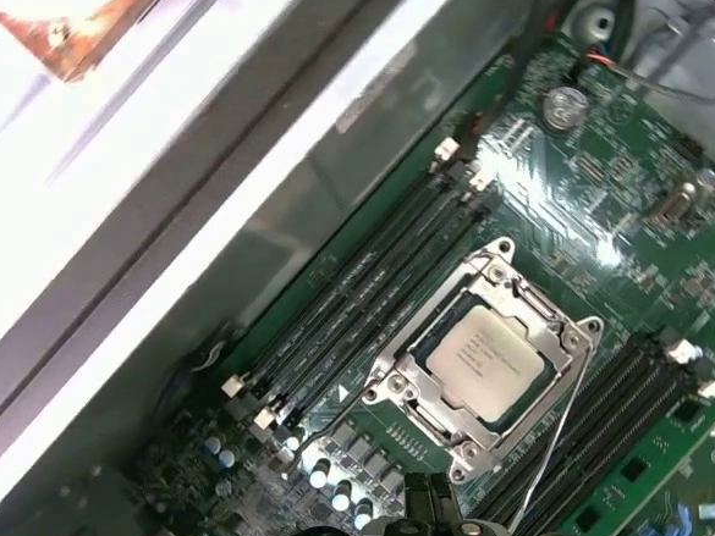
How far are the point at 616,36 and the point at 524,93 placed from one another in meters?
0.059

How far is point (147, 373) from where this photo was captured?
0.159 m

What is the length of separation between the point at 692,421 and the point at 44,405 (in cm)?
22.9

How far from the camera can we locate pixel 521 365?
21.7 cm

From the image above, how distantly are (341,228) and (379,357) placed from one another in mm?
64

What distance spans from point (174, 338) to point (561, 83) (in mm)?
204

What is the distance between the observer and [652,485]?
19.1 cm

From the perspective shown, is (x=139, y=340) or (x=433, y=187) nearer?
(x=139, y=340)

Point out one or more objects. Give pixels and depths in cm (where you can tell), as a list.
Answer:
- small silvery square cpu (485, 348): 21.8 cm
- green circuit board (587, 198): 22.6 cm
- thin wire locking lever (553, 448)
- thin silvery cpu cover (396, 381): 22.2 cm

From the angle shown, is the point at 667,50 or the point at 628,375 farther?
the point at 667,50

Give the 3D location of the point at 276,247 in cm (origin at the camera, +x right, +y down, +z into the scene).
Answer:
(-2.9, -0.7, 17.5)

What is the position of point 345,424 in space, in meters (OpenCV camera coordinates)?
(-0.006, 0.072, 0.223)

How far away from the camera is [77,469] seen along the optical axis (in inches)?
6.56

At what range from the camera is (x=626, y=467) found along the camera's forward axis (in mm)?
209

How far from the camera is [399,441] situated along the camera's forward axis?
0.227m

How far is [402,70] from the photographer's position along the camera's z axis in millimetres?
135

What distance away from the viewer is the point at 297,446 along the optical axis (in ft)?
0.736

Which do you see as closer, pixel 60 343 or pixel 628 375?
pixel 60 343
